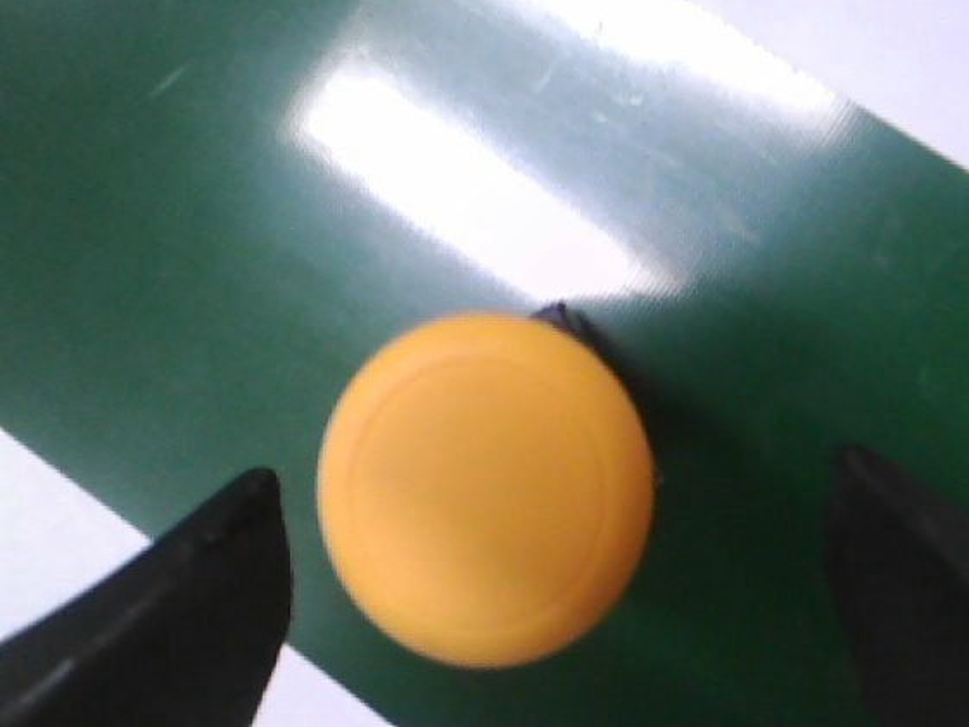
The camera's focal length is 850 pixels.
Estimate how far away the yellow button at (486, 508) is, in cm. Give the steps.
Real size ≈ 4.1 cm
Edge pixels: (486, 313), (486, 667)
Size in the image = 667 - 313 = 354 px
Depth = focal length · real size / size in the image = 850 · 4.1 / 354 = 9.8 cm
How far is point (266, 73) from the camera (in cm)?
17.8
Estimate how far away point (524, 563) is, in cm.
9.7
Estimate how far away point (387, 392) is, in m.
0.103
